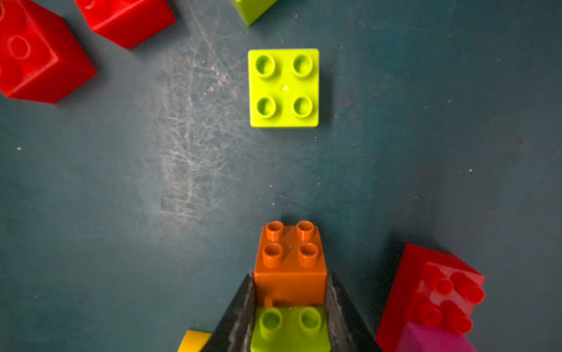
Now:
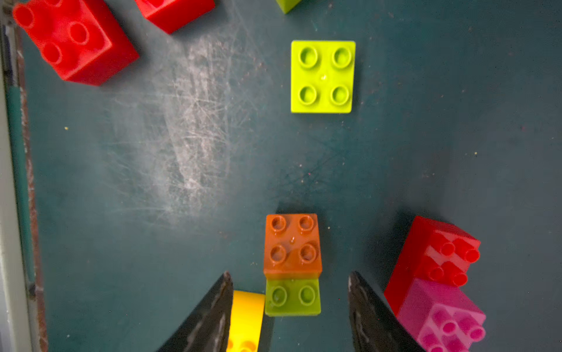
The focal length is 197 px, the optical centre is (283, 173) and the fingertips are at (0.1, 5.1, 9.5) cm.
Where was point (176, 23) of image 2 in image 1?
[134, 37]
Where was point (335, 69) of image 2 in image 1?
[297, 79]
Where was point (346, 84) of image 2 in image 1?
[309, 95]
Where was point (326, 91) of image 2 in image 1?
[288, 102]
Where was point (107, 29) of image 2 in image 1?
[54, 44]
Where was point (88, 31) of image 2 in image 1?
[29, 45]
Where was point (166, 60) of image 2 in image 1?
[125, 76]
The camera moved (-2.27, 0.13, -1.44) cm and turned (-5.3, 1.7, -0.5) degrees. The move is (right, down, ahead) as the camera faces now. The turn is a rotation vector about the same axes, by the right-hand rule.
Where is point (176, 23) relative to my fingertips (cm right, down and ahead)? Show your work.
Match in image 1: (134, 37)
Lens distortion: small
Without the rotation = (134, 37) rotated by (5.3, -1.7, 0.5) degrees = (114, 3)
Parallax in x = 114 - 176 = -62 px
Pixels from centre = 114 - 283 = -169 px
Depth = (focal length * move right - pixels from centre * move ahead) / parallax = (197 * (-2.27) - (-169) * (-1.44)) / (-62) = (-447.19 - 243.36) / (-62) = -690.55 / (-62) = 11.1 cm
Right of the camera: about -6.0 cm
Down from the camera: about -7.9 cm
Offset = (right, down, depth) - fingertips = (-6.0, -7.9, 11.1) - (0.1, 5.1, 9.5) = (-6.1, -13.0, 1.6) cm
Would the fingertips close on that exact spot? no
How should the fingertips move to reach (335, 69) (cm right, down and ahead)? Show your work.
Match in image 1: (297, 79)
Lens distortion: small
Without the rotation = (297, 79) rotated by (5.3, -1.7, 0.5) degrees = (293, 56)
Parallax in x = 293 - 335 = -42 px
Pixels from centre = 293 - 283 = 10 px
Depth = (focal length * move right - pixels from centre * move ahead) / parallax = (197 * (-2.27) - 10 * (-1.44)) / (-42) = (-447.19 - (-14.4)) / (-42) = -432.79 / (-42) = 10.3 cm
Right of the camera: about 2.7 cm
Down from the camera: about -5.0 cm
Offset = (right, down, depth) - fingertips = (2.7, -5.0, 10.3) - (0.1, 5.1, 9.5) = (2.6, -10.1, 0.8) cm
Would the fingertips close on that exact spot? no
